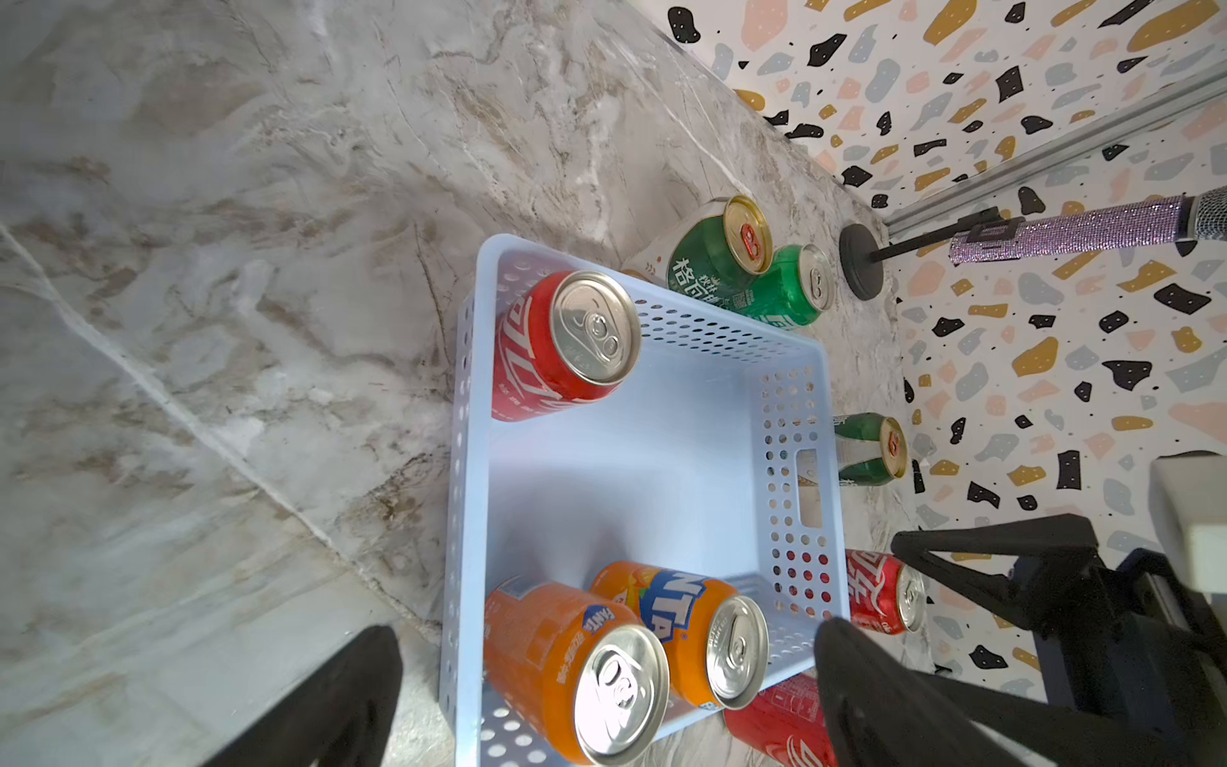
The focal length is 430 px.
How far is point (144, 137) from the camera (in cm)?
20.9
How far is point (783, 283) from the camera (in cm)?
34.3
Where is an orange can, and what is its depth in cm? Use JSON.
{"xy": [577, 666], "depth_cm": 18.5}
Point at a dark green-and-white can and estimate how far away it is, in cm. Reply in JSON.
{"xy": [871, 445], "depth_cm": 38.4}
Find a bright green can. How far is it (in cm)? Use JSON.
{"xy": [786, 299], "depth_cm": 34.5}
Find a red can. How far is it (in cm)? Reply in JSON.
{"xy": [569, 331], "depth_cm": 20.2}
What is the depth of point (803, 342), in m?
0.39
